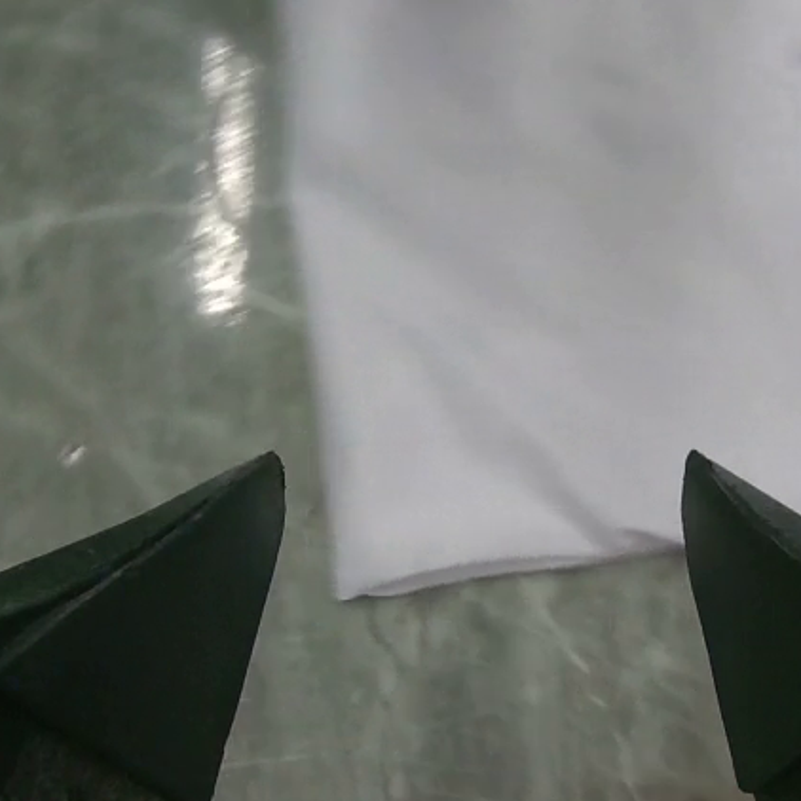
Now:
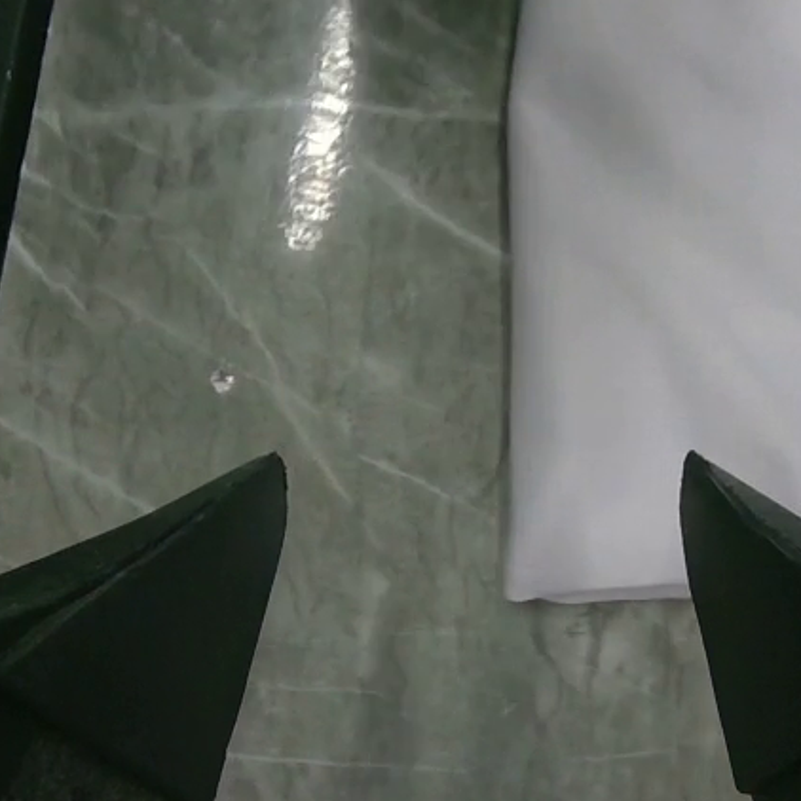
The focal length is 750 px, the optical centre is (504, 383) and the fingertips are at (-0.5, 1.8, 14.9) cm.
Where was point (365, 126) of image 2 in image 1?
[171, 224]
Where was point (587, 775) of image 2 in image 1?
[434, 740]
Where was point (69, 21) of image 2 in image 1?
out of view
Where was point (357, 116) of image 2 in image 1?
[163, 217]
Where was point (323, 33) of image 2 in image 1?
[124, 152]
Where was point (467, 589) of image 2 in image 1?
[307, 597]
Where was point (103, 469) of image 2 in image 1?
out of view
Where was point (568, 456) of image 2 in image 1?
[375, 472]
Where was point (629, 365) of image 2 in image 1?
[412, 390]
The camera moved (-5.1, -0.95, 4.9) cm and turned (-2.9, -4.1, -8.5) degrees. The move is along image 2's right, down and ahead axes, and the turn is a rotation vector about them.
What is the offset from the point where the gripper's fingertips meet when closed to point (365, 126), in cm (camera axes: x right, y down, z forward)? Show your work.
Match in image 1: (171, 224)
Lens distortion: small
Corrected for the turn = (171, 224) rotated by (2.9, 4.1, 8.5) degrees = (258, 146)
Parallax in x = 258 − 365 = -107 px
Pixels from centre = 258 − 504 = -246 px
Depth = (focal length × move right − pixels from centre × move ahead) ÷ parallax = (750 × (-5.1) − (-246) × 4.9) ÷ (-107) = (-3825 − (-1205.4)) ÷ (-107) = -2619.6 ÷ (-107) = 24.5 cm
Right of the camera = (x − centre x) × depth ÷ focal length = (365 − 504) × 24.5 ÷ 750 = -4.5 cm
Down from the camera = (y − centre y) × depth ÷ focal length = (126 − 383) × 24.5 ÷ 750 = -8.4 cm
From the fingertips = (right, down, depth) − fingertips = (-4.5, -8.4, 24.5) − (-0.5, 1.8, 14.9) = (-4.0, -10.2, 9.6) cm
Between the fingers? no
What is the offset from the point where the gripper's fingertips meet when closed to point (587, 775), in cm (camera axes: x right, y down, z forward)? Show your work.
Match in image 1: (434, 740)
Lens distortion: small
Corrected for the turn = (434, 740) rotated by (2.9, 4.1, 8.5) degrees = (441, 683)
Parallax in x = 441 − 587 = -146 px
Pixels from centre = 441 − 504 = -63 px
Depth = (focal length × move right − pixels from centre × move ahead) ÷ parallax = (750 × (-5.1) − (-63) × 4.9) ÷ (-146) = (-3825 − (-308.7)) ÷ (-146) = -3516.3 ÷ (-146) = 24.1 cm
Right of the camera ≈ 2.7 cm
Down from the camera ≈ 12.8 cm
From the fingertips = (right, down, depth) − fingertips = (2.7, 12.8, 24.1) − (-0.5, 1.8, 14.9) = (3.2, 11.0, 9.2) cm
Between the fingers? no
